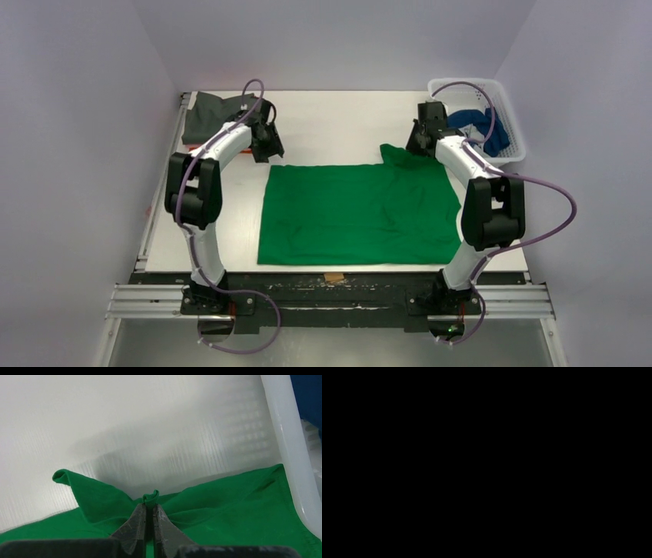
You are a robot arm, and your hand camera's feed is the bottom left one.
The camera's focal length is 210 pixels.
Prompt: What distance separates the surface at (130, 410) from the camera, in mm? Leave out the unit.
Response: 227

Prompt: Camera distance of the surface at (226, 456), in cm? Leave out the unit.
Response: 22.2

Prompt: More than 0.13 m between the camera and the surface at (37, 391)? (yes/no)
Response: Yes

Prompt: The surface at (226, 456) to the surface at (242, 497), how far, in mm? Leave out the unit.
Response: 45

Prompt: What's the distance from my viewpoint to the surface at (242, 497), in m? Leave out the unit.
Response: 0.215

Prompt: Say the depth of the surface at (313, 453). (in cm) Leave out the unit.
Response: 20.9

